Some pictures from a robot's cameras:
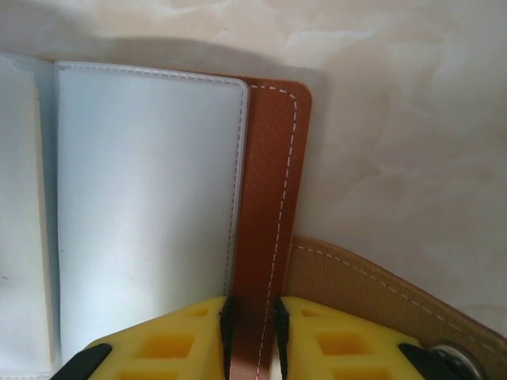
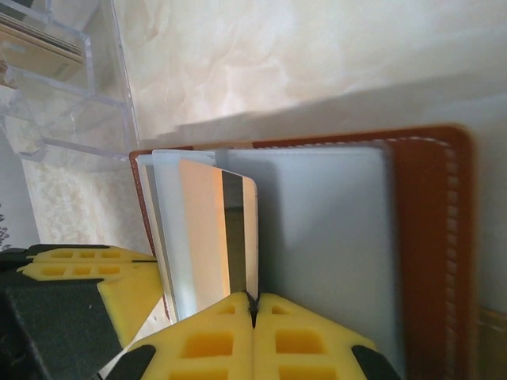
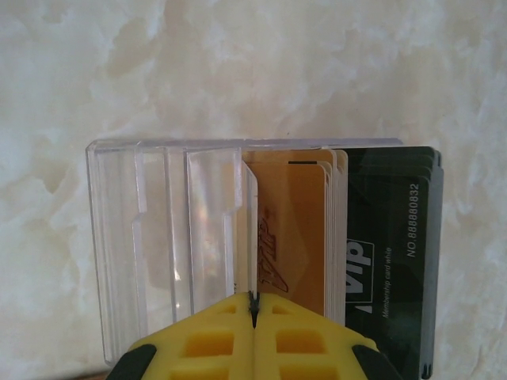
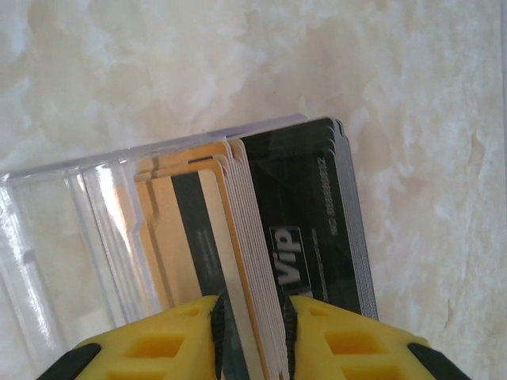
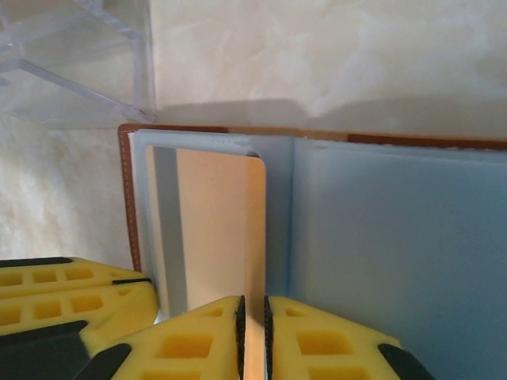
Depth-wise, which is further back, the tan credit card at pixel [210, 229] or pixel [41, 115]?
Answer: Of the pair the tan credit card at pixel [210, 229] and pixel [41, 115], the one farther out is pixel [41, 115].
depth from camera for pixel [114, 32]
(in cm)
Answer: From where the picture was taken, pixel [114, 32] is about 13.1 centimeters away.
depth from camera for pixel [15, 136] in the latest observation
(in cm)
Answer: The z-distance from the camera to pixel [15, 136] in the latest observation is 21.7 centimeters.
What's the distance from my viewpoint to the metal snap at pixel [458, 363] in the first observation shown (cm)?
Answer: The picture puts the metal snap at pixel [458, 363] in the first observation shown at a depth of 6.1 centimeters.
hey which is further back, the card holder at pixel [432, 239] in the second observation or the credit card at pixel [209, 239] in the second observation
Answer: Between the card holder at pixel [432, 239] in the second observation and the credit card at pixel [209, 239] in the second observation, the more distant from the lens is the credit card.
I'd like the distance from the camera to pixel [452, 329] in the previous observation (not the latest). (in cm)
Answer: Along the camera's viewing axis, pixel [452, 329] in the previous observation (not the latest) is 28.5 centimeters out.
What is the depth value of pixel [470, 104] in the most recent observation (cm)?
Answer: Pixel [470, 104] in the most recent observation sits 6.8 centimeters from the camera.
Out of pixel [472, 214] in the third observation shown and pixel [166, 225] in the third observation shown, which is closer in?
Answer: Between pixel [472, 214] in the third observation shown and pixel [166, 225] in the third observation shown, the one closer to the camera is pixel [166, 225] in the third observation shown.
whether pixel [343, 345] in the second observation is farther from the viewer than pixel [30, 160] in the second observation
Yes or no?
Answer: No.
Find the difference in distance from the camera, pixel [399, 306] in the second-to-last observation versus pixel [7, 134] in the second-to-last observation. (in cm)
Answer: The distance from the camera to pixel [399, 306] in the second-to-last observation exceeds that to pixel [7, 134] in the second-to-last observation by 12.3 centimeters.
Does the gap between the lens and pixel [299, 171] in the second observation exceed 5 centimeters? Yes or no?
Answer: Yes.
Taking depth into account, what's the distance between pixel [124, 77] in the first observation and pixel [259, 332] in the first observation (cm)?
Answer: A string stretched from pixel [124, 77] in the first observation to pixel [259, 332] in the first observation would measure 7.8 centimeters.
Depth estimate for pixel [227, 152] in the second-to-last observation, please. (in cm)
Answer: Relative to the camera, pixel [227, 152] in the second-to-last observation sits at a depth of 9.8 centimeters.
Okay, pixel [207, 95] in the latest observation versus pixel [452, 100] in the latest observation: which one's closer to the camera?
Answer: Between pixel [207, 95] in the latest observation and pixel [452, 100] in the latest observation, the one more in the foreground is pixel [452, 100] in the latest observation.
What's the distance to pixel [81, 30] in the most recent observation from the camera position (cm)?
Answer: The picture puts pixel [81, 30] in the most recent observation at a depth of 14.3 centimeters.
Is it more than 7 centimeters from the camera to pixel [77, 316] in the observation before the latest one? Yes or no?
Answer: Yes.
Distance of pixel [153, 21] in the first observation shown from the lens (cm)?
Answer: The camera depth at pixel [153, 21] in the first observation shown is 8.9 centimeters.
